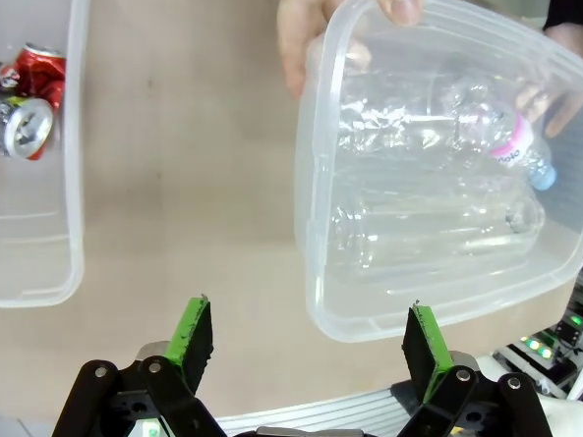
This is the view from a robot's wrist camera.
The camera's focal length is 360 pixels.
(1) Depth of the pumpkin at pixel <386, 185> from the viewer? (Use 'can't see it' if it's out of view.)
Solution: can't see it
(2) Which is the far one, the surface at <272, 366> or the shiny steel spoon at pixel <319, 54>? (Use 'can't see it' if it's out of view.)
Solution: can't see it
